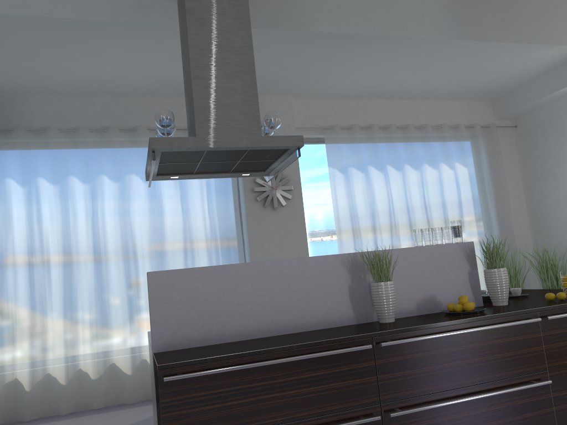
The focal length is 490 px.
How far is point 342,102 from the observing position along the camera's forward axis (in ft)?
22.1

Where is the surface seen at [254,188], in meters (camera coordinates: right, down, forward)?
(-0.35, -0.29, 5.97)

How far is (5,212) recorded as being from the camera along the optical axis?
17.3ft

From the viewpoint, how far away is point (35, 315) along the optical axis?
517 cm

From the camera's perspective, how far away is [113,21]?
4211mm

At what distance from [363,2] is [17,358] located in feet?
15.7

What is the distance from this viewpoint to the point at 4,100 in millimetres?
5485

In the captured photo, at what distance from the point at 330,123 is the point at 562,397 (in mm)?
4516

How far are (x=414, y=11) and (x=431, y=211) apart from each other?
3.43 meters

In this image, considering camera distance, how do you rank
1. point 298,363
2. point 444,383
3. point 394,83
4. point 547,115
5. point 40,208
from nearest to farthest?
point 298,363 < point 444,383 < point 40,208 < point 394,83 < point 547,115

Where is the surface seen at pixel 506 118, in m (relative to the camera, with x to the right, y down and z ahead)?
(3.39, -1.42, 7.44)

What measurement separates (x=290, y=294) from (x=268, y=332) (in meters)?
0.26

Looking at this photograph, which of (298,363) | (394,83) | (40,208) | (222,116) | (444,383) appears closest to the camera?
(298,363)

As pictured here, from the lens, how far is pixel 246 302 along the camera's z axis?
2892 mm

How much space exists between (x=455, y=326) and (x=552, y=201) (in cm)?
512

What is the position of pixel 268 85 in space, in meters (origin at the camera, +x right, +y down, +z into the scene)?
(-0.18, -1.54, 5.96)

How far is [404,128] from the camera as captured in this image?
688 cm

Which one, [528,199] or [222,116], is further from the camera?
[528,199]

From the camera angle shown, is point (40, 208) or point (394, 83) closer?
point (40, 208)

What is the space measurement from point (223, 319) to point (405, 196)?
4430 mm

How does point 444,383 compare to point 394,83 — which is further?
point 394,83

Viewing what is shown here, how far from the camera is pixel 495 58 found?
19.3 feet

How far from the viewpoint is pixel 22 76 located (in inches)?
199
